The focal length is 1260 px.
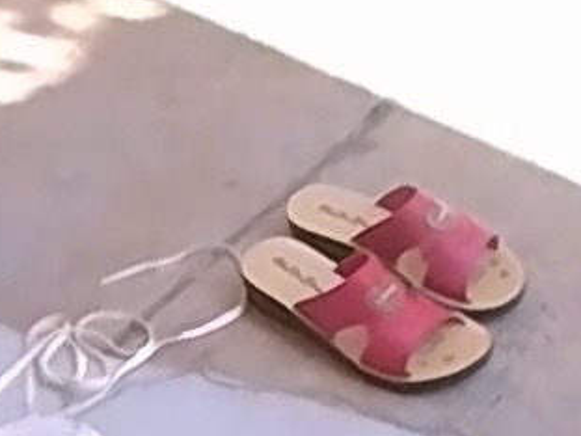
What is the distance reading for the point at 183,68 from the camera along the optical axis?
133.6cm

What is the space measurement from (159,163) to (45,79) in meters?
0.220

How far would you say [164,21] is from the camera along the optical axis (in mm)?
1417

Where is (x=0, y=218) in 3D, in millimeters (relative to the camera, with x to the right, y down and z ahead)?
(-271, 1, 1217)

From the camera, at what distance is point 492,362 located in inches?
40.43

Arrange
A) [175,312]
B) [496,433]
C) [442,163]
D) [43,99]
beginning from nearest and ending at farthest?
1. [496,433]
2. [175,312]
3. [442,163]
4. [43,99]

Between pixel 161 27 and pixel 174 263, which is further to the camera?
pixel 161 27

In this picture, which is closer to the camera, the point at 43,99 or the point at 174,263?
the point at 174,263

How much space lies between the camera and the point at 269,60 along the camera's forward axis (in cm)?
134.1

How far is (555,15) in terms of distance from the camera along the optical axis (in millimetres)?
1793

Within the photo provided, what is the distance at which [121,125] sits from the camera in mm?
1287

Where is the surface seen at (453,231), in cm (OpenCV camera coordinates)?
(13.7, 1.2, 105.7)

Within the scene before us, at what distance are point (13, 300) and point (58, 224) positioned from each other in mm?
95

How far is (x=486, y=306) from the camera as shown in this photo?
1044 millimetres

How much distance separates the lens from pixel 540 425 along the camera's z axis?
0.988 meters

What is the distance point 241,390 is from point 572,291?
29.7 centimetres

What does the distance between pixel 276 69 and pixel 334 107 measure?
0.284 ft

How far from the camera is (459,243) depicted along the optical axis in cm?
104.9

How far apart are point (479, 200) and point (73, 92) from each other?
1.503 ft

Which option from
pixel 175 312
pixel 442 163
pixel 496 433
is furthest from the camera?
pixel 442 163

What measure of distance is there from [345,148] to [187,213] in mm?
170

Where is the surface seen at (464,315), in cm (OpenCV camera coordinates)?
(14.4, 8.1, 103.2)

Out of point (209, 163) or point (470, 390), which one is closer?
point (470, 390)
